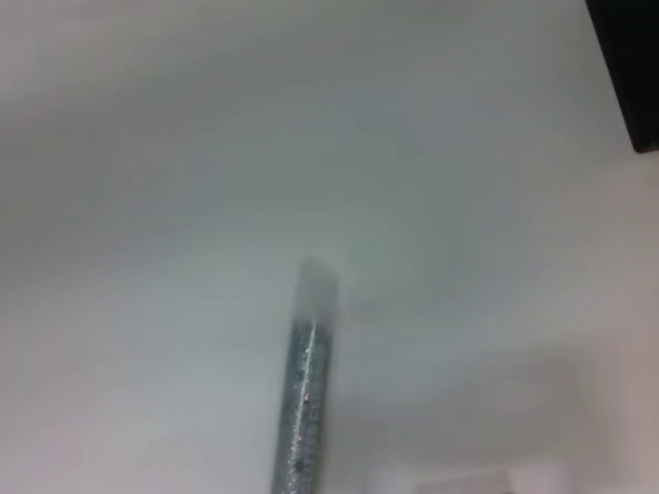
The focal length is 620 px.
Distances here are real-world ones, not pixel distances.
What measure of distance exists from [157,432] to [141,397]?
0.50 inches

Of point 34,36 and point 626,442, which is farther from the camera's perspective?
point 34,36

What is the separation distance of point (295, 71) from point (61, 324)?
0.409 ft

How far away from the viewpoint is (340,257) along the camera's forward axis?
22.1 centimetres

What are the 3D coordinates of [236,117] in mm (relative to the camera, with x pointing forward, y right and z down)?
(234, -38, -49)

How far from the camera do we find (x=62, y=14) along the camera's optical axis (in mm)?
246

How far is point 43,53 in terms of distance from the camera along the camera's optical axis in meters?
0.241

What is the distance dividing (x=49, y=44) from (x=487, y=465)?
0.221 metres

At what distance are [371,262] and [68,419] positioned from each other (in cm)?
11.4

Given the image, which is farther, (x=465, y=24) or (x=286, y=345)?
(x=465, y=24)

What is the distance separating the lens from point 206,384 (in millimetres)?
211

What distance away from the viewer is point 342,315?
0.216 m

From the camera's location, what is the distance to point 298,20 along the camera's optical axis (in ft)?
0.801

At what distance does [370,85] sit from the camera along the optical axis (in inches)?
9.33

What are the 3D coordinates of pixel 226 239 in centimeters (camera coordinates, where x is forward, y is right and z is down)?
(22.3, -4.0, -0.3)

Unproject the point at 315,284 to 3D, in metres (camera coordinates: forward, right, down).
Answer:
(0.219, -0.007, 0.013)

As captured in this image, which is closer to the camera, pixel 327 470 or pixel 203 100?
pixel 327 470

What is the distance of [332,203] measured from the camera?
22.6 centimetres

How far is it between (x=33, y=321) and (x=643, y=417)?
0.681 ft

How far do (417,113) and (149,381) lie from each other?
13.5 centimetres

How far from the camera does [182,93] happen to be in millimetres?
237
